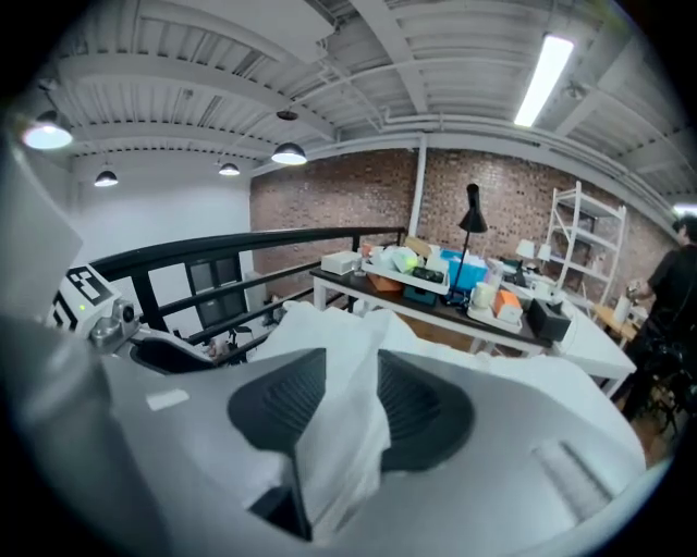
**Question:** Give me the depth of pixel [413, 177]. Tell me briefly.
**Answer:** Measured from the camera, pixel [413, 177] is 2.4 m away.

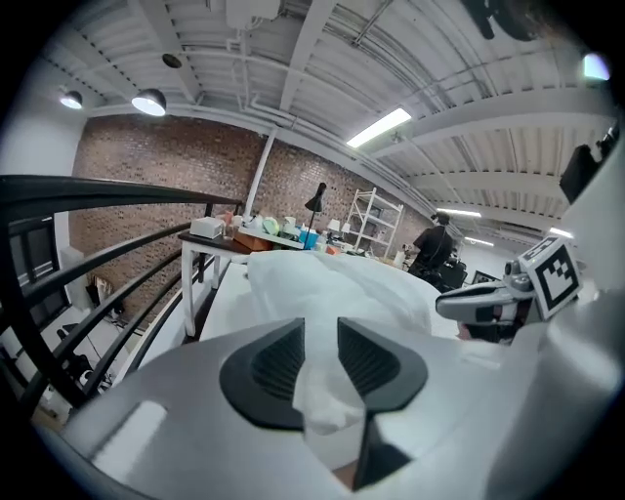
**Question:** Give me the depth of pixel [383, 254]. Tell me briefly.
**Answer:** Measured from the camera, pixel [383, 254] is 4.1 m away.

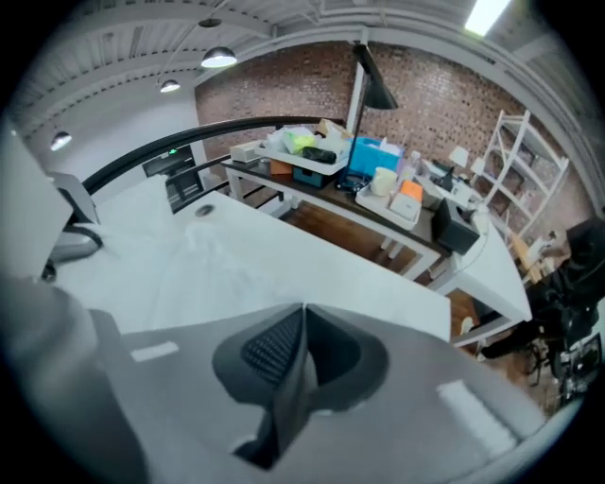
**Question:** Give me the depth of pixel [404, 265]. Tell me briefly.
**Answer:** Measured from the camera, pixel [404, 265] is 1.2 m away.

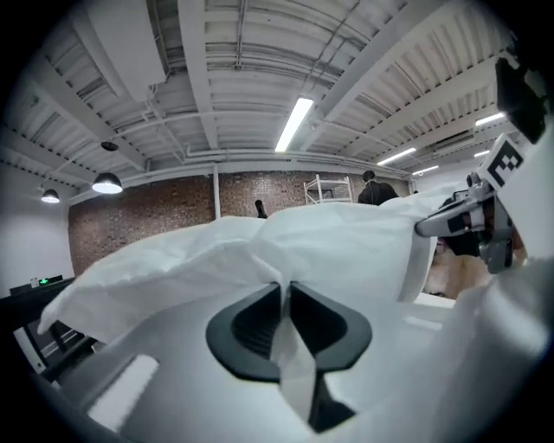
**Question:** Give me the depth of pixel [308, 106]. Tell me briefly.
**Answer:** Measured from the camera, pixel [308, 106] is 1.3 m away.

